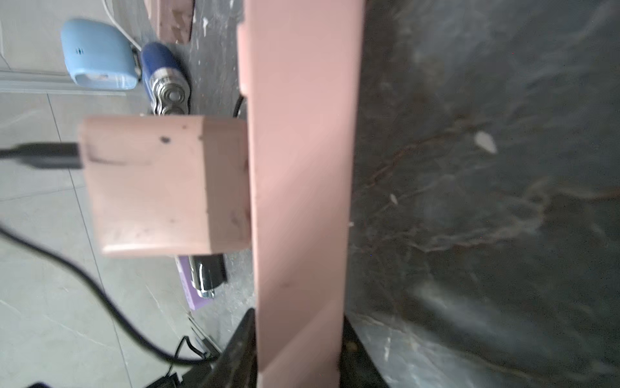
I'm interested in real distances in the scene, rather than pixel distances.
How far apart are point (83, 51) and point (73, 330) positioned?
24.72 inches

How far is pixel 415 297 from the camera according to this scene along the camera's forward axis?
89mm

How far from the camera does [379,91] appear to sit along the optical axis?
8.2 centimetres

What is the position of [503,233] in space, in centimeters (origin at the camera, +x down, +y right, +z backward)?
(1.1, 6.0, -6.4)

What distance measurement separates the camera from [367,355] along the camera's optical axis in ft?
0.232

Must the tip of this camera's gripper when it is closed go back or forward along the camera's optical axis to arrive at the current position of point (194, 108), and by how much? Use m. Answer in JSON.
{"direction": "forward", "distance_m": 0.135}

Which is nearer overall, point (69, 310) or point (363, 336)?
point (363, 336)

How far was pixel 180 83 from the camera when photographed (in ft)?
0.690

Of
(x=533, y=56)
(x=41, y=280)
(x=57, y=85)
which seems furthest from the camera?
(x=57, y=85)

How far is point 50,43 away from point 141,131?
0.836 m

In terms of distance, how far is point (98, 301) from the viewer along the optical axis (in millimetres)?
594

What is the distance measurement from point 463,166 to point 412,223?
2.6cm

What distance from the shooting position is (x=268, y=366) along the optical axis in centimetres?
7.1

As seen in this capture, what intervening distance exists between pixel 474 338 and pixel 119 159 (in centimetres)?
12.7

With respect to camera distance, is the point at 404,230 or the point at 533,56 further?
the point at 404,230

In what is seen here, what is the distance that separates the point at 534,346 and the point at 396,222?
0.049 meters

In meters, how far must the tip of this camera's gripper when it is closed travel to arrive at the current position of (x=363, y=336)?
0.046

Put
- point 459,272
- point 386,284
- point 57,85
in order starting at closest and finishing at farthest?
point 459,272, point 386,284, point 57,85

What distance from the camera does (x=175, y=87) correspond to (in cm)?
20.9

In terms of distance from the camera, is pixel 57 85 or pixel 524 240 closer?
pixel 524 240

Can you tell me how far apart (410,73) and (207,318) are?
1.692ft

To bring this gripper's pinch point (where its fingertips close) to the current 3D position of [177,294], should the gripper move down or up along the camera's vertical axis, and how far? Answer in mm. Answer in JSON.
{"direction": "down", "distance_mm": 250}

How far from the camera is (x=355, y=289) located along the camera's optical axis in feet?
0.372

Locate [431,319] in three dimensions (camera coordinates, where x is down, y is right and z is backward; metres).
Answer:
(0.046, 0.053, -0.086)

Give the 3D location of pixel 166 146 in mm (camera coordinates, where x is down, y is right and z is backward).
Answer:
(-13, -38, -62)

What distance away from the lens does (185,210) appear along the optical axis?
0.213 feet

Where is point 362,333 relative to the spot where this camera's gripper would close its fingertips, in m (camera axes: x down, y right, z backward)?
(0.019, 0.034, -0.022)
